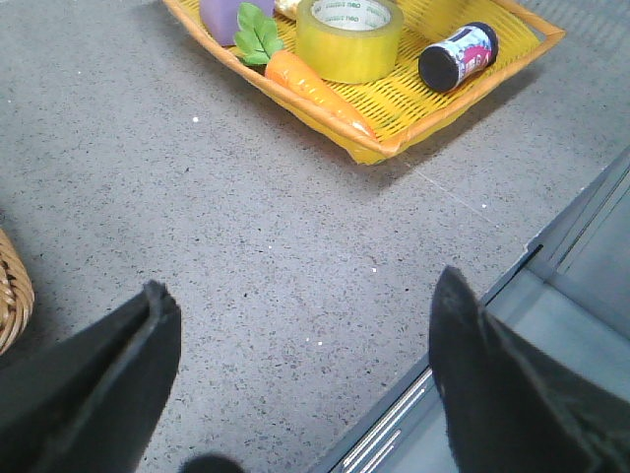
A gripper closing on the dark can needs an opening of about 42 millimetres.
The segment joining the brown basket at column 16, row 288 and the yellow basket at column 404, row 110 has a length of 357 millimetres.
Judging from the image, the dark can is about 86 millimetres long.
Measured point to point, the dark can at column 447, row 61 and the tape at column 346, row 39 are 99 millimetres apart.
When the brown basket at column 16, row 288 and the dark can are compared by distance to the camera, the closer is the brown basket.
